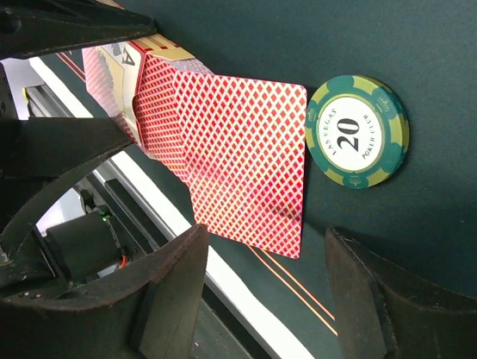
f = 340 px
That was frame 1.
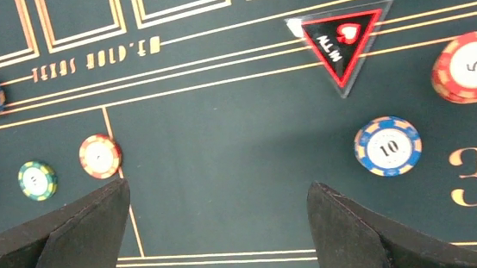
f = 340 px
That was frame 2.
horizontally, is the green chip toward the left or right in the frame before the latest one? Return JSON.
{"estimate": "right"}
